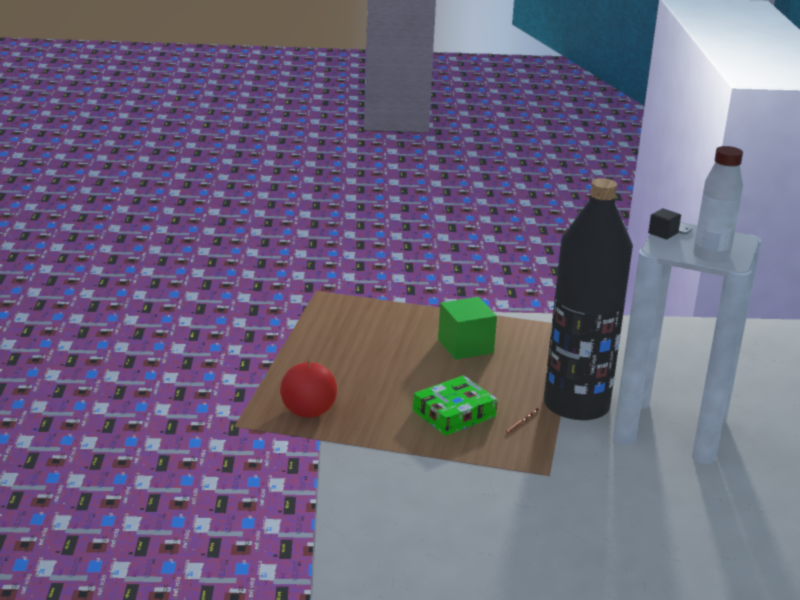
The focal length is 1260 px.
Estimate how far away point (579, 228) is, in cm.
152.5
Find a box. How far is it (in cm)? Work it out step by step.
Location: (454, 405)
Opposite edges: (421, 417), (489, 393)
Size in the image = √((489 - 421)² + (417 - 393)²) = 72 px
True size ≈ 9.3 cm
Depth = focal length × true size / size in the image = 1260 × 9.3 / 72 = 162.8 cm
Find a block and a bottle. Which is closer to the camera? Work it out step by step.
Block: at (467, 328), depth ≈ 172.6 cm
Bottle: at (719, 206), depth ≈ 141.8 cm
Comparison: 141.8 < 172.6
Answer: bottle
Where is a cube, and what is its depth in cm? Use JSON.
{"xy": [664, 223], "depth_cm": 149.3}
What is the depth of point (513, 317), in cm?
186.2
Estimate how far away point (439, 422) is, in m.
1.58
